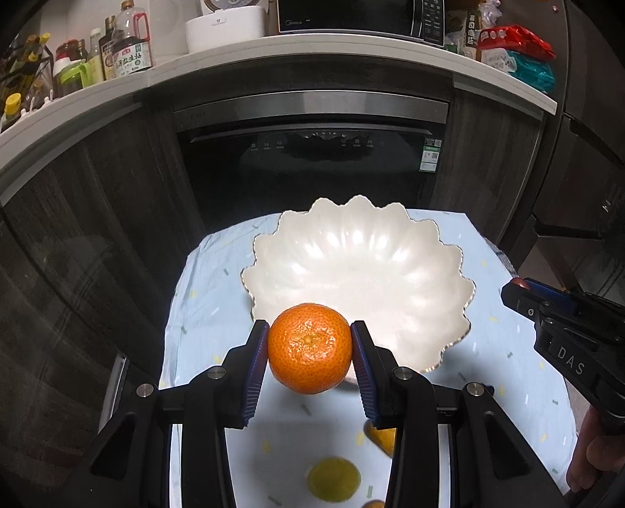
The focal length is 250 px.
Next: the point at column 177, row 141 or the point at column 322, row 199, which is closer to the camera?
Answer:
point at column 322, row 199
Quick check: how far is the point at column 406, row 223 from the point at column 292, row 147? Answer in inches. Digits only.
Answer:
11.0
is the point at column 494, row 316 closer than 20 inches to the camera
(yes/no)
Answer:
Yes
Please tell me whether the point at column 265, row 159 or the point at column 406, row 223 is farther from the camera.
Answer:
point at column 265, row 159
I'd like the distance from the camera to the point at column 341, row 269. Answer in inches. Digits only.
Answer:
14.2
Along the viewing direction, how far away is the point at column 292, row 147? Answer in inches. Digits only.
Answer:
19.0
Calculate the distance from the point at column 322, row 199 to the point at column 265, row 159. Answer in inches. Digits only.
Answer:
8.0
